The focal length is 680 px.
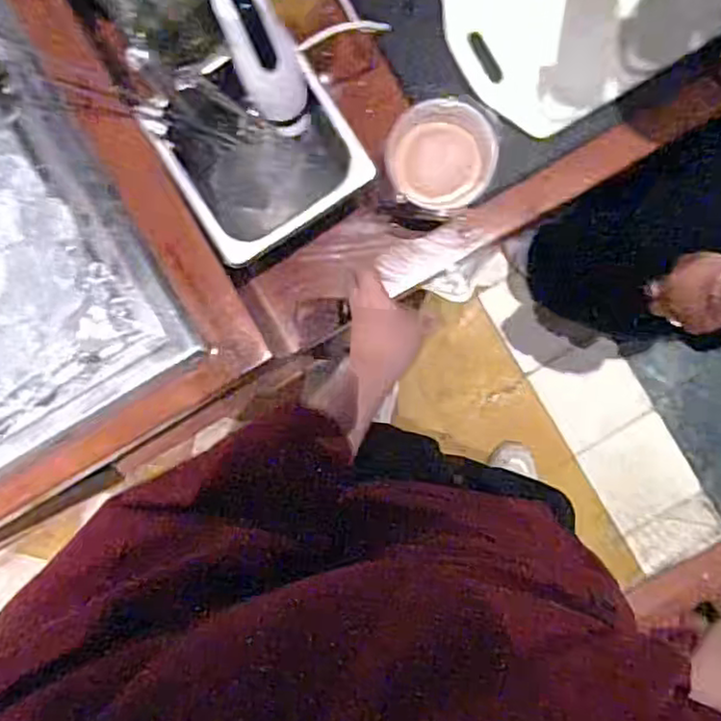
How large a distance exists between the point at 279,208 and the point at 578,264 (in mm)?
894

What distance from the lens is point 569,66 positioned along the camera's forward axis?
2.443ft

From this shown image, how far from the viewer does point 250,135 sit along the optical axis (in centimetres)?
66.1

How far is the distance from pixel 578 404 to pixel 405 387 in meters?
0.38

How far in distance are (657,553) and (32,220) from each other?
138.6cm

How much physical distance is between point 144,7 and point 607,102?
0.48 m

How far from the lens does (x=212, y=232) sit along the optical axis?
62.1cm

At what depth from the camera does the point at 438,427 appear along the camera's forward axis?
146.6 centimetres

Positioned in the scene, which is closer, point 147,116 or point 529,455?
point 147,116

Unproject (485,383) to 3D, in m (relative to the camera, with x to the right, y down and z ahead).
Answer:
(0.269, 0.050, 1.458)

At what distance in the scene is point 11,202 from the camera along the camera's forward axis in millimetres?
627

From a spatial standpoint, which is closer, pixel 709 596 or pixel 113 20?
pixel 113 20

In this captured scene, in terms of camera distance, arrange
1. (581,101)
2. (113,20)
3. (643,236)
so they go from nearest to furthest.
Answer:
(113,20) < (581,101) < (643,236)

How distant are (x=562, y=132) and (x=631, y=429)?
91.6cm

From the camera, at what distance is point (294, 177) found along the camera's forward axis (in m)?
0.68

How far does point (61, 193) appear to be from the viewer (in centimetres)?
63.6

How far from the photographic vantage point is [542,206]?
0.77 meters

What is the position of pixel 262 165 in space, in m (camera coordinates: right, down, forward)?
(-0.098, -0.194, 0.673)

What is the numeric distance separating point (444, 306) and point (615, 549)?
2.126 ft

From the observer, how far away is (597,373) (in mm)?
1464

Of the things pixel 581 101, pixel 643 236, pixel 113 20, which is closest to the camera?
pixel 113 20

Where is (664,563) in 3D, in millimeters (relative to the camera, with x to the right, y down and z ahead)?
(664, 443, 1478)

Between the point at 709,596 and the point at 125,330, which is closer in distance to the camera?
the point at 125,330
